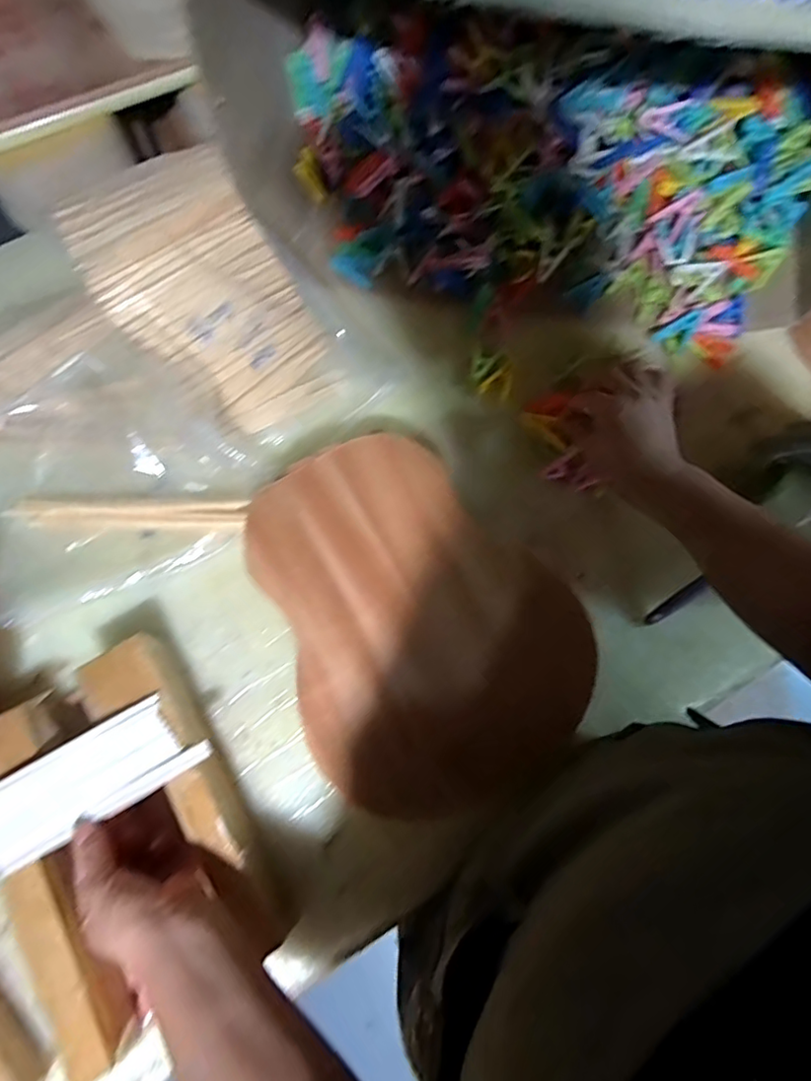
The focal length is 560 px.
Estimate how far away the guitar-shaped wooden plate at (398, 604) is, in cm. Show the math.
Endpoints: (362, 437), (485, 802)
True size ≈ 33.2 cm
Size in the image = √((485 − 362)² + (802 − 437)²) = 385 px
Depth = focal length × true size / size in the image = 560 × 33.2 / 385 = 48.3 cm
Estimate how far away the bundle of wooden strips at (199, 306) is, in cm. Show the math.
Endpoints: (123, 171), (277, 431)
True size ≈ 30.2 cm
Size in the image = √((277 − 123)² + (431 − 171)²) = 302 px
Depth = focal length × true size / size in the image = 560 × 30.2 / 302 = 56.0 cm
